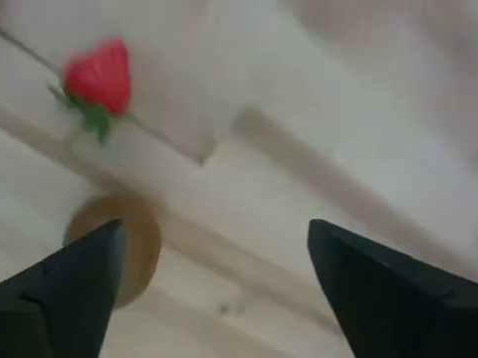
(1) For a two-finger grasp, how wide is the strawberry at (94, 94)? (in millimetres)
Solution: 31 mm.
